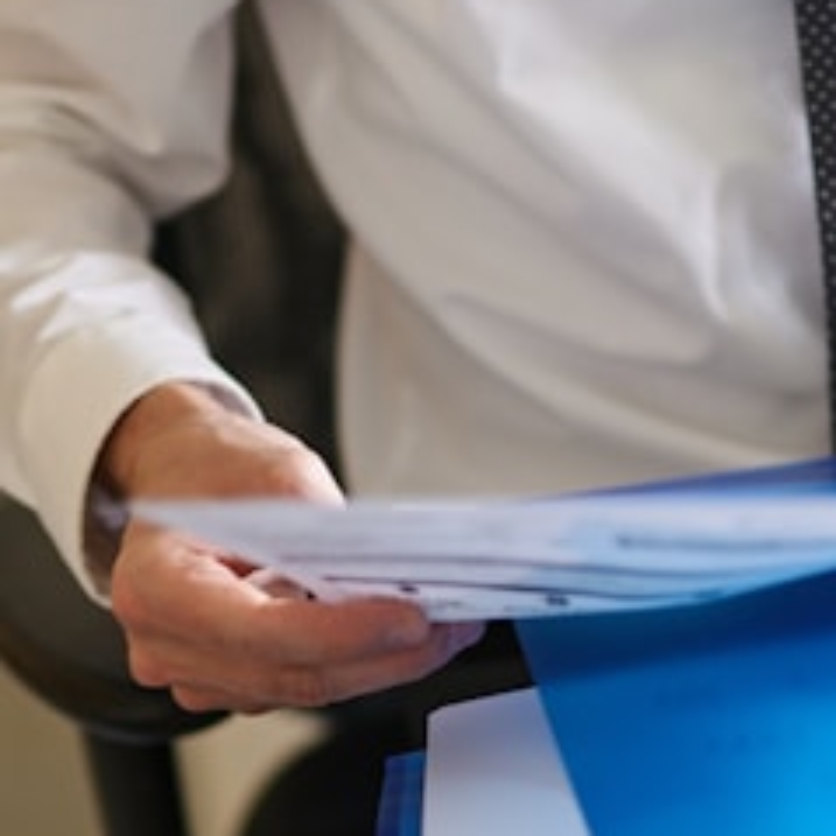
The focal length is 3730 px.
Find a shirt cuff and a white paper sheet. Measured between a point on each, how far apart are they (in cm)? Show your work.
Shirt cuff: pixel (89, 421), depth ≈ 160.6 cm
White paper sheet: pixel (543, 543), depth ≈ 117.9 cm
Difference across the image ≈ 20.1 cm
Depth difference = 160.6 - 117.9 = 42.7 cm
Straight-line distance = √(difference across the image² + depth difference²) = √(20.1² + 42.7²) = 47.2 cm
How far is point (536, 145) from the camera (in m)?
1.644
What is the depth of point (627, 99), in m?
1.642
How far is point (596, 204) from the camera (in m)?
1.647
